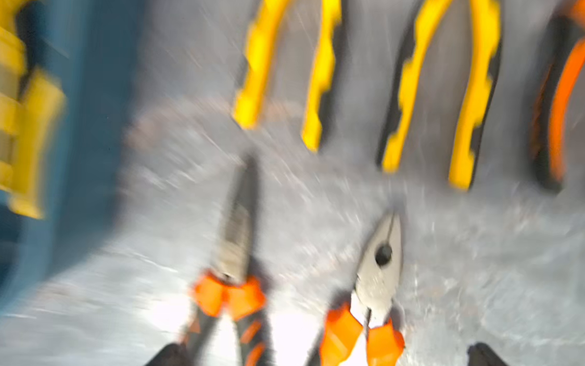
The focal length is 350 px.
ok so the point at (342, 316) and the point at (183, 213), which one is further away from the camera in this shot
Answer: The point at (183, 213), by depth.
ok so the point at (472, 269) and the point at (18, 211), which one is further away from the camera in this shot
Answer: The point at (18, 211), by depth.
I'd like to know the distance between the point at (18, 211) and the point at (214, 243). No need to be exact.
Answer: I get 5 inches.
Quick one: depth of the point at (2, 64)? No need to be exact.
Answer: It's 9 inches away.
How far does the point at (234, 175) lie from the point of view of this shot? No need to be exact.
Answer: The depth is 9 inches.
What's the depth to the point at (214, 243)? No need to be exact.
Answer: The camera is 9 inches from the point at (214, 243).
How far is the point at (472, 269) located from the point at (342, 316)? No need to be exact.
Answer: Estimated: 3 inches.
